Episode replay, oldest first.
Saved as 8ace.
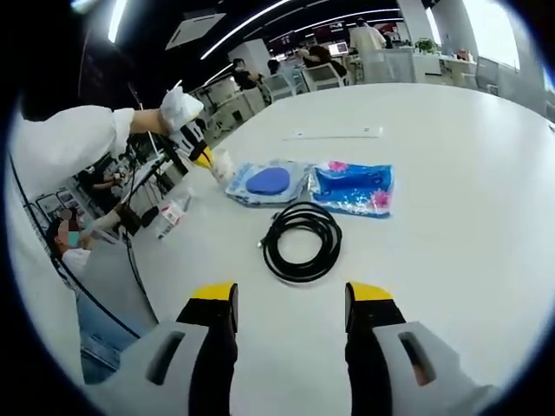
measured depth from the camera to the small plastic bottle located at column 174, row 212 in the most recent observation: 0.429 metres.
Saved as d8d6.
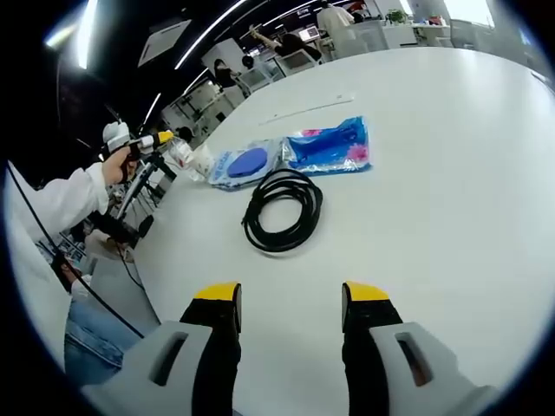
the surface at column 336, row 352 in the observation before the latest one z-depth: 0.136 metres.
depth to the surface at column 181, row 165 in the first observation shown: 0.801 metres.
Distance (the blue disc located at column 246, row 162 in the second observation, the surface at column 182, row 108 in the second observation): 5.480 metres.
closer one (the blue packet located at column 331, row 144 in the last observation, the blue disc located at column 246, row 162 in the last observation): The blue packet.
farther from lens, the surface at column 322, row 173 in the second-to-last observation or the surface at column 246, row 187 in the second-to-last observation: The surface at column 246, row 187 in the second-to-last observation.
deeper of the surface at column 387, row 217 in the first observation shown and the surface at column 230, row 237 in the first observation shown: The surface at column 230, row 237 in the first observation shown.
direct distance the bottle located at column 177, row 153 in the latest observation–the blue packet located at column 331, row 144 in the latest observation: 0.399 metres.
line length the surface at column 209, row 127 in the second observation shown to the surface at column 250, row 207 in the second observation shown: 4.853 metres.
